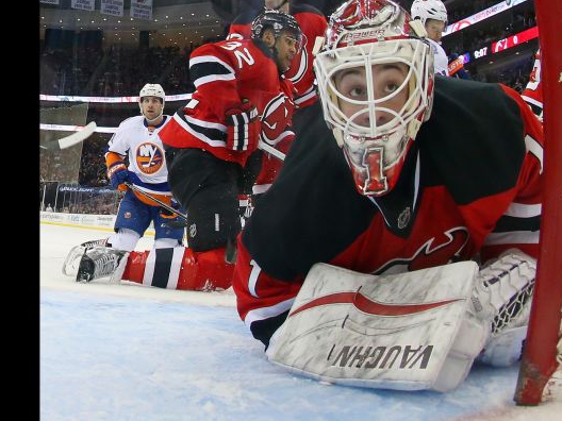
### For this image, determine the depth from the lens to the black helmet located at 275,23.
around 4.48 m

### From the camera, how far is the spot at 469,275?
around 2.66 m

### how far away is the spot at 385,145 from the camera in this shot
around 2.67 m

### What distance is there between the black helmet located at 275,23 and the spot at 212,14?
around 0.32 m

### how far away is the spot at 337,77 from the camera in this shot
around 2.74 m

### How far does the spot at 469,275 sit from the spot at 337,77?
around 0.73 m

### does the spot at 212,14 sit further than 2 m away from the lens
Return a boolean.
true

